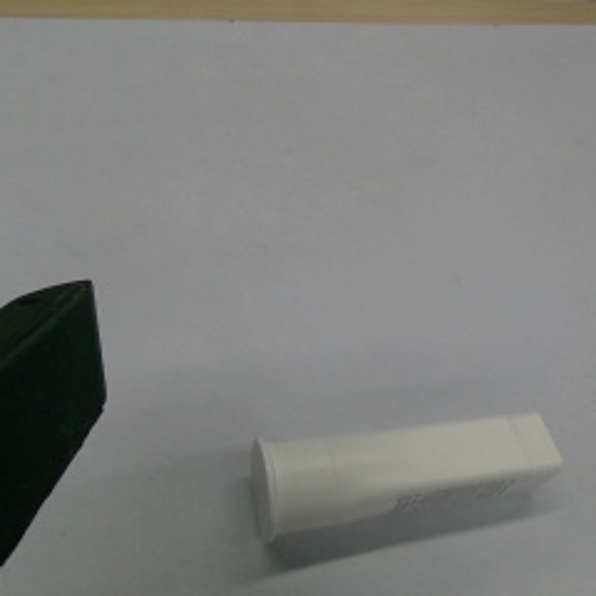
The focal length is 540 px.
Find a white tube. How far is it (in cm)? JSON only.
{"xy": [331, 480], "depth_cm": 14.2}
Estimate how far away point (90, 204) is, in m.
0.225
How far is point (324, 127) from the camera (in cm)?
28.6
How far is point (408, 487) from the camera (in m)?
0.148
